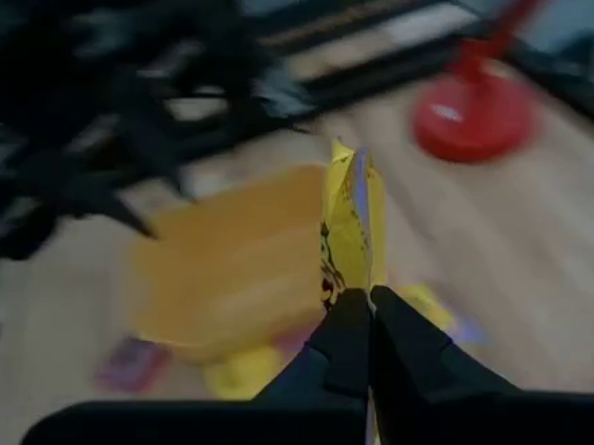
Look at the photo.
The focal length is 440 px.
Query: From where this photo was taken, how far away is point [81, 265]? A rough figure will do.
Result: Roughly 20 inches
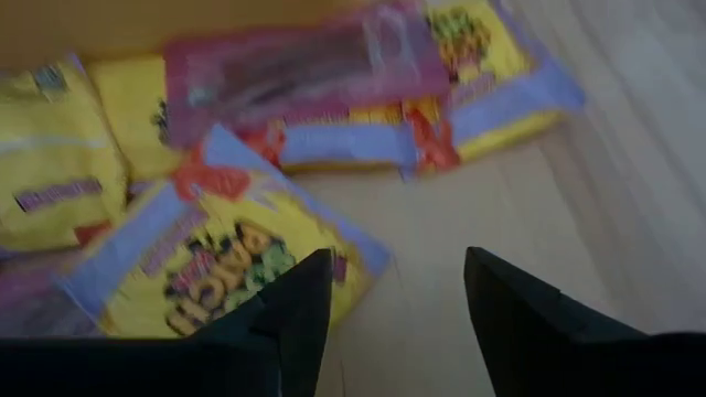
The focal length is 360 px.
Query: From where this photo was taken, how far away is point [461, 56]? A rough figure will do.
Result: Roughly 6 inches
